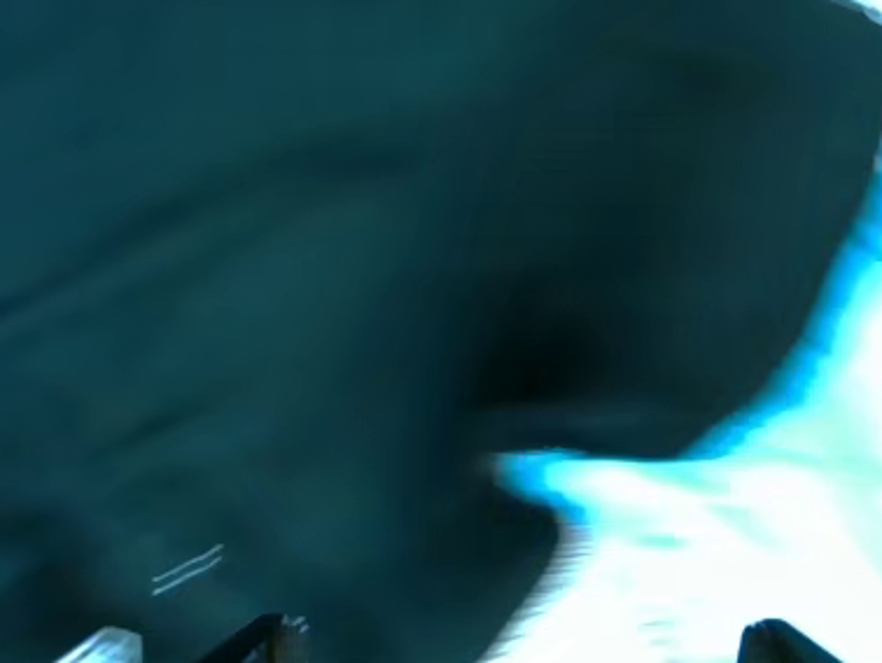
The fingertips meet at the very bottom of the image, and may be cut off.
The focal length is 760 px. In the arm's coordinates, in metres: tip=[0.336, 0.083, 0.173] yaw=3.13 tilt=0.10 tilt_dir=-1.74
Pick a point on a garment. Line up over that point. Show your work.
Garment: pixel (274, 234)
Where the gripper would land: (513, 314)
Error right in the picture ~ -0.078 m
Error up in the picture ~ 0.027 m
Picture right, in the arm's axes = (cos(yaw), sin(yaw)) = (cos(3.13), sin(3.13)) = (-1.000, 0.012)
Picture up, in the arm's axes = (-sin(yaw), cos(yaw)) = (-0.012, -1.000)
Move = error right * picture right + error up * picture up = -0.078 * (-1.000, 0.012) + 0.027 * (-0.012, -1.000) = (0.078, -0.028) m
Target = tip + move = (0.336, 0.083) + (0.078, -0.028) = (0.414, 0.055) m
Distance to move = sqrt(0.078**2 + (-0.028)**2) = 0.083 m
Already lined up (within 0.02 m)? 0.083 >= 0.02, so no
